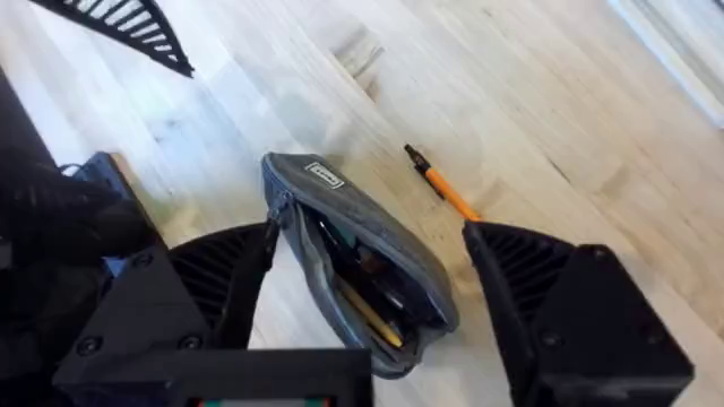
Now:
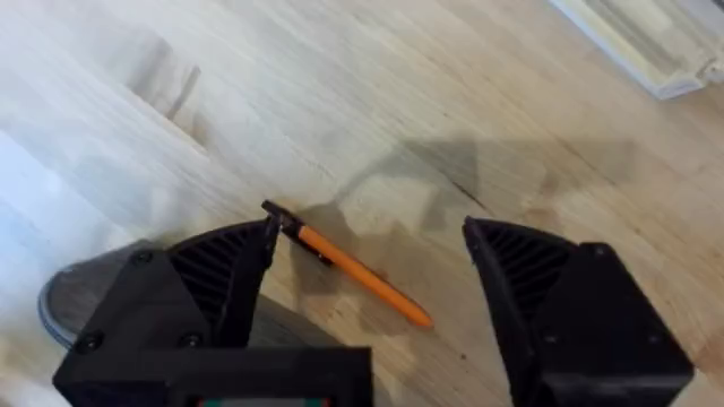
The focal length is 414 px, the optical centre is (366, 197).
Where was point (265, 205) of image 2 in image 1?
[406, 147]
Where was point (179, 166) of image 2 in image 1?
[352, 111]
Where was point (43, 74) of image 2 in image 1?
[276, 34]
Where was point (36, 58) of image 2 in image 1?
[275, 23]
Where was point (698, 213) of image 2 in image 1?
out of view
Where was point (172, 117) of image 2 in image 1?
[356, 77]
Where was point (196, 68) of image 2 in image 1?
[381, 47]
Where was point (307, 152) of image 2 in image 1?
[445, 117]
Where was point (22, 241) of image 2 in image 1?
[228, 140]
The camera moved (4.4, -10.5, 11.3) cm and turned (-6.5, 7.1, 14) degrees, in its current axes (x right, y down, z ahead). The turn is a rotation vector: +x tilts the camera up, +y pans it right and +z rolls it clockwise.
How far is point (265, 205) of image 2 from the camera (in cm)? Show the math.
Match in image 1: (406, 147)
Lens distortion: small
With the camera's turn undone = (406, 147) rotated by (6.5, -7.1, -14) degrees = (336, 97)
Parallax in y = 97 - 205 = -108 px
Pixels from centre = 97 - 197 = -100 px
Depth = (focal length * move down - pixels from centre * move ahead) / parallax = (414 * (-10.5) - (-100) * 11.3) / (-108) = (-4347 - (-1130)) / (-108) = -3217 / (-108) = 29.8 cm
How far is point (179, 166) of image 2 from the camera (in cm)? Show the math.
Match in image 1: (352, 111)
Lens distortion: small
With the camera's turn undone = (352, 111) rotated by (6.5, -7.1, -14) degrees = (272, 72)
Parallax in y = 72 - 166 = -94 px
Pixels from centre = 72 - 197 = -125 px
Depth = (focal length * move down - pixels from centre * move ahead) / parallax = (414 * (-10.5) - (-125) * 11.3) / (-94) = (-4347 - (-1412.5)) / (-94) = -2934.5 / (-94) = 31.2 cm
